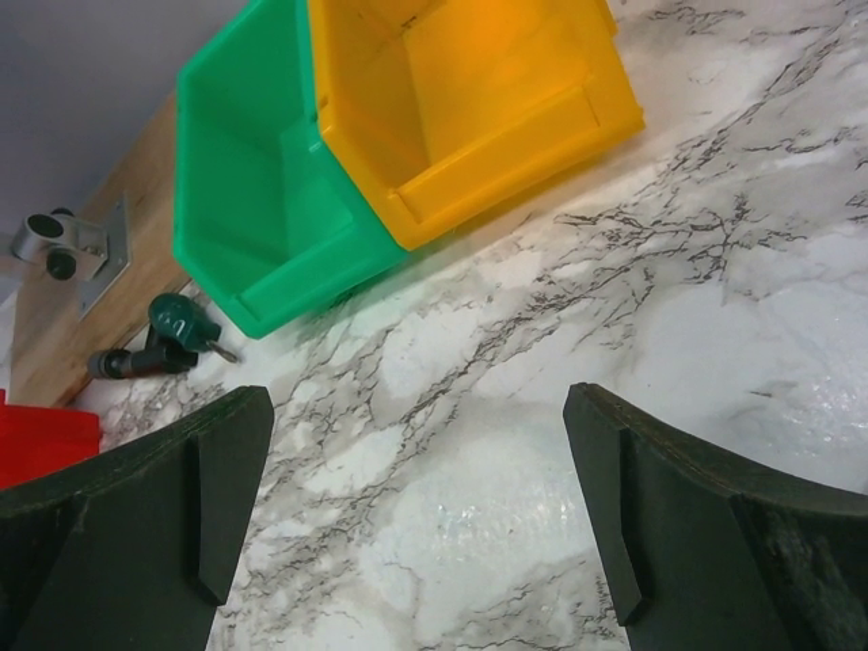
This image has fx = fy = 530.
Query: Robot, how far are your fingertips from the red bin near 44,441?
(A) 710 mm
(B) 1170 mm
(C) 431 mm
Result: C
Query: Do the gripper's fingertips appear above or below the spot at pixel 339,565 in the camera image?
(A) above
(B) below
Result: A
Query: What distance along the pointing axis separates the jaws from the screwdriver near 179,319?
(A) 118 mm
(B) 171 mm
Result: B
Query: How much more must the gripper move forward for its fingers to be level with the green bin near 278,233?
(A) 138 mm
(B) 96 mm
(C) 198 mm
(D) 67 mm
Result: C
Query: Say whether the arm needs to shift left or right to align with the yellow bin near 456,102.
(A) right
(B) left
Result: A
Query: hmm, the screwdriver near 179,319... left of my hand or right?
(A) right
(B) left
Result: B
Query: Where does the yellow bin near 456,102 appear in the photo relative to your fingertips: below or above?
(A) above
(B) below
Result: A
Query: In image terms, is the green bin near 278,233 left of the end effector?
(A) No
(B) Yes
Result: B
